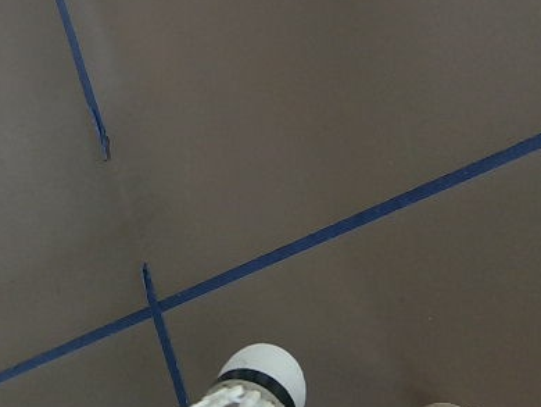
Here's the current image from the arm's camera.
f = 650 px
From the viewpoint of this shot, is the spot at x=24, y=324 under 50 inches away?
Yes
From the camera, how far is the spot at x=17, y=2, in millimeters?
Somewhere near 664 millimeters.
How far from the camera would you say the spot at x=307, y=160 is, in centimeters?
Around 52.3 centimeters.
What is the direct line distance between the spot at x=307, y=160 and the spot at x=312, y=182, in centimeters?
Somewhere around 1.9 centimeters.
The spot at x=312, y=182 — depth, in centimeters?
It's about 52.0 centimeters away.
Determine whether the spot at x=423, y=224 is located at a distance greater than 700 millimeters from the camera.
No
